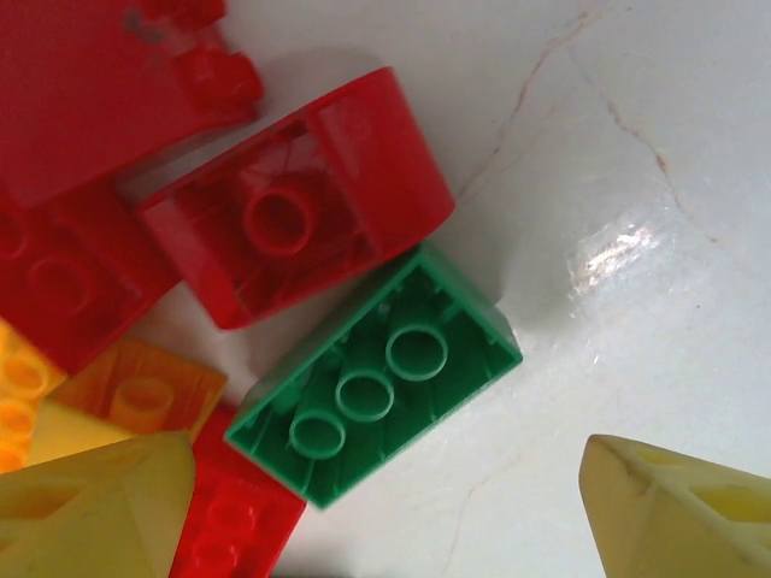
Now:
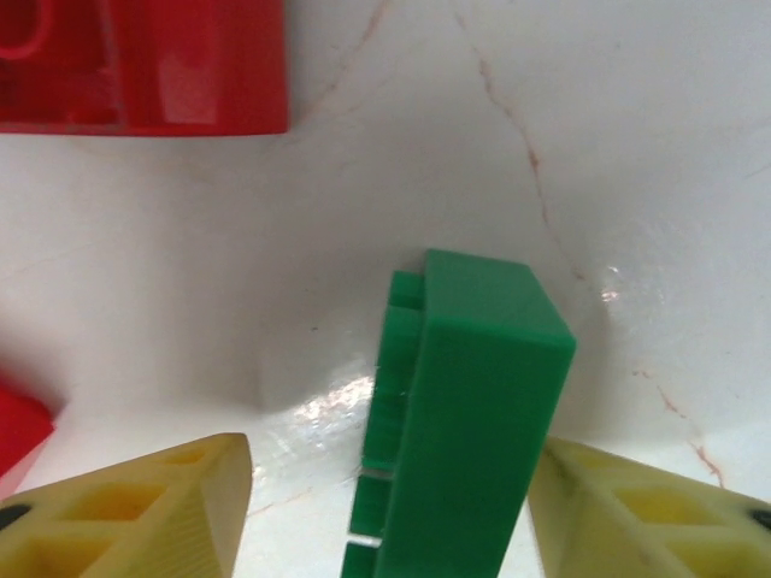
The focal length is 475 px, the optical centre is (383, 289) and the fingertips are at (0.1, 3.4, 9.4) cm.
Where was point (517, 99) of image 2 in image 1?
[641, 123]
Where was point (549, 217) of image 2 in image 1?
[681, 201]
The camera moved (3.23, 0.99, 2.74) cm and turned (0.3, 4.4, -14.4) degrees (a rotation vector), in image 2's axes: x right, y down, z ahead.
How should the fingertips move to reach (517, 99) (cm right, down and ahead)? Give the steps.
In image 1: (641, 123)
Lens distortion: small
Without the rotation = (641, 123) rotated by (-0.3, -4.4, 14.4) degrees = (626, 194)
Parallax in x = 626 − 517 = 109 px
Pixels from centre = 626 − 383 = 243 px
Depth = (focal length × move right − pixels from centre × move ahead) ÷ parallax = (475 × 3.23 − 243 × 2.74) ÷ 109 = (1534.25 − 665.82) ÷ 109 = 868.43 ÷ 109 = 8.0 cm
Right of the camera = (x − centre x) × depth ÷ focal length = (517 − 383) × 8.0 ÷ 475 = 2.3 cm
Down from the camera = (y − centre y) × depth ÷ focal length = (99 − 289) × 8.0 ÷ 475 = -3.2 cm
Offset = (right, down, depth) − fingertips = (2.3, -3.2, 8.0) − (0.1, 3.4, 9.4) = (2.2, -6.6, -1.4) cm
Would the fingertips close on that exact spot? no
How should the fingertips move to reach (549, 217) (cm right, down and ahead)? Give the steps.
In image 1: (681, 201)
Lens distortion: small
Without the rotation = (681, 201) rotated by (-0.3, -4.4, 14.4) degrees = (644, 276)
Parallax in x = 644 − 549 = 95 px
Pixels from centre = 644 − 383 = 261 px
Depth = (focal length × move right − pixels from centre × move ahead) ÷ parallax = (475 × 3.23 − 261 × 2.74) ÷ 95 = (1534.25 − 715.14) ÷ 95 = 819.11 ÷ 95 = 8.6 cm
Right of the camera = (x − centre x) × depth ÷ focal length = (549 − 383) × 8.6 ÷ 475 = 3.0 cm
Down from the camera = (y − centre y) × depth ÷ focal length = (217 − 289) × 8.6 ÷ 475 = -1.3 cm
Offset = (right, down, depth) − fingertips = (3.0, -1.3, 8.6) − (0.1, 3.4, 9.4) = (2.9, -4.7, -0.8) cm
Would the fingertips close on that exact spot? no
